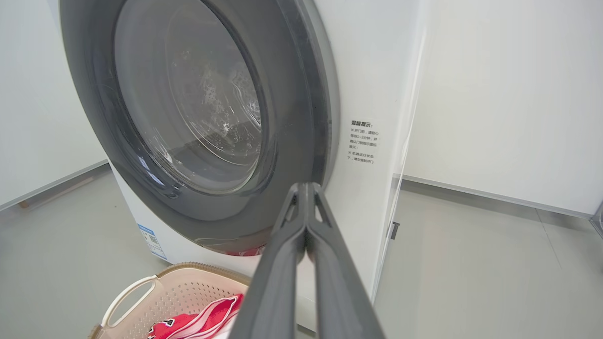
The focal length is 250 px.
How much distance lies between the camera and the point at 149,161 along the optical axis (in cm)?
39.8

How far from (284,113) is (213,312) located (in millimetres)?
374

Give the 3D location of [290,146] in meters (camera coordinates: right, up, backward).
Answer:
(-0.012, 0.024, -0.265)

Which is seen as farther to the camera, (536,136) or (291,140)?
(536,136)

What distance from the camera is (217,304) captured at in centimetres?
42.2

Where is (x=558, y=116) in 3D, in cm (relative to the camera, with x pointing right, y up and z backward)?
(67.3, 14.1, -64.3)

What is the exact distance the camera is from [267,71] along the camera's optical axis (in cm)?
24.1

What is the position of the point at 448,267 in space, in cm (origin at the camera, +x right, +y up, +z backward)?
(39.1, -26.1, -64.2)

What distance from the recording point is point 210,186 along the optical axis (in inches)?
14.94

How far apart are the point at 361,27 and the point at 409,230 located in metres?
0.703

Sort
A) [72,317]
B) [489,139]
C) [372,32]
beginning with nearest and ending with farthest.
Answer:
[372,32], [72,317], [489,139]

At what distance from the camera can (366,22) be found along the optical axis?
0.229m

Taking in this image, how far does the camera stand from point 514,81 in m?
0.660

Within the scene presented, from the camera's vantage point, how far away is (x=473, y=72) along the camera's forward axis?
69.4 cm

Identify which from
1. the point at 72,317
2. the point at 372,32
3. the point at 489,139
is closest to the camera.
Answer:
the point at 372,32

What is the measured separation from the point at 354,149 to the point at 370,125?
0.032 metres

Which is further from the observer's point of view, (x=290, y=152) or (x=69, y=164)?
(x=69, y=164)

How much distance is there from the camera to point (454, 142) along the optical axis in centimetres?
79.4

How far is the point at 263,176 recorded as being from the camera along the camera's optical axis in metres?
0.303

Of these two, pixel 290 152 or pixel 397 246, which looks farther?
pixel 397 246

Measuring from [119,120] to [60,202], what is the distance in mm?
967

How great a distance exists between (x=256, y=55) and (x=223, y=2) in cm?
5.4

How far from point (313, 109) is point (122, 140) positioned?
1.076ft
